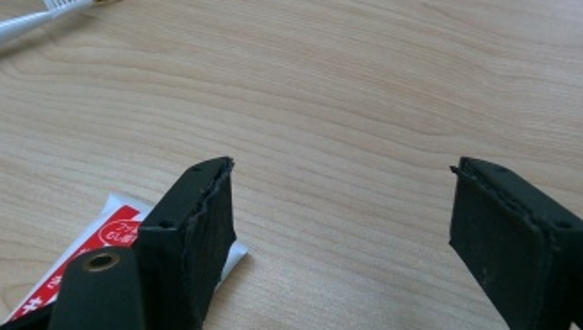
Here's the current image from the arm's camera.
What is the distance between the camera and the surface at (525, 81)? 190 mm
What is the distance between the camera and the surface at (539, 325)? 70 mm
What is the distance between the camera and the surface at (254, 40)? 220 mm
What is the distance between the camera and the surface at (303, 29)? 223 mm
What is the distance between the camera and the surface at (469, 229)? 91 mm
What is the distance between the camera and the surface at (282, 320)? 135 mm
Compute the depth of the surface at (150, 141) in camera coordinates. 184 mm
